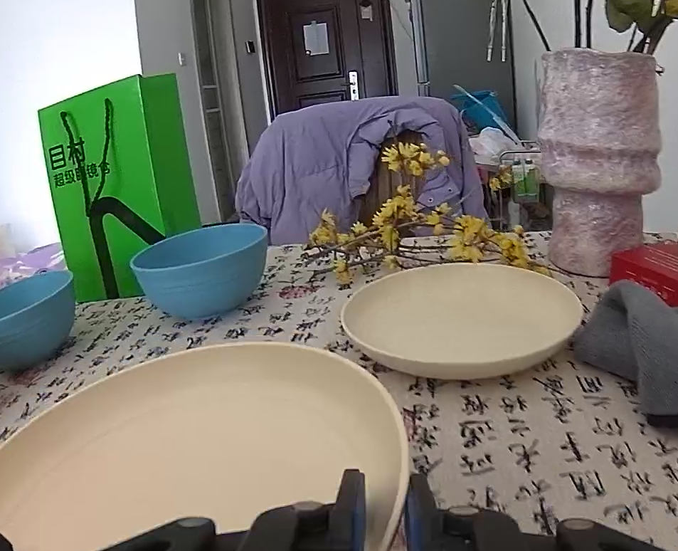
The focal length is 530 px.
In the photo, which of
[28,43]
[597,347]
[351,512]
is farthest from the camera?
[28,43]

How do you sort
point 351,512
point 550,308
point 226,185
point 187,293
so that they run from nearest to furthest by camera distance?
point 351,512, point 550,308, point 187,293, point 226,185

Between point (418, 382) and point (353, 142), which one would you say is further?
point (353, 142)

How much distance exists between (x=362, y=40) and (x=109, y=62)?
101.21 inches

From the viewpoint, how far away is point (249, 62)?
4428 millimetres

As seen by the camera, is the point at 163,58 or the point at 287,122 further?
the point at 163,58

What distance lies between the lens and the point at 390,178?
4.032 ft

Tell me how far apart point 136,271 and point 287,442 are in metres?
0.367

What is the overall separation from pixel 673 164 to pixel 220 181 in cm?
332.0

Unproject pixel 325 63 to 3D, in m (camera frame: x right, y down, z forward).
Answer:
(-0.152, -1.980, 4.647)

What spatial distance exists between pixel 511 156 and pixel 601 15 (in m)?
0.673

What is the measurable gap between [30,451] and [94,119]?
0.503 metres

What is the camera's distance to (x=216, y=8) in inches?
151.58

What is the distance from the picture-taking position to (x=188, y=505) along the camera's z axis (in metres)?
0.175

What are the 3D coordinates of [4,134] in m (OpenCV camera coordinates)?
(-2.138, -0.987, 2.831)

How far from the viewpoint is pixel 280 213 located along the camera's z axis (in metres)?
1.261

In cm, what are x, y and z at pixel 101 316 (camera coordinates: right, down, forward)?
(-29.2, 4.1, 60.3)

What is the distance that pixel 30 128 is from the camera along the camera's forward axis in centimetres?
280.0

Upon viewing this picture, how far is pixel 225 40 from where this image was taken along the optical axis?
3.976 meters

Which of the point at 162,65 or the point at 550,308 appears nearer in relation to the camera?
the point at 550,308

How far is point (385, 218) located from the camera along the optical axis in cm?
55.6

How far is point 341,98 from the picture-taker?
15.537 feet

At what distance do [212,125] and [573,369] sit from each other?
378.3 cm
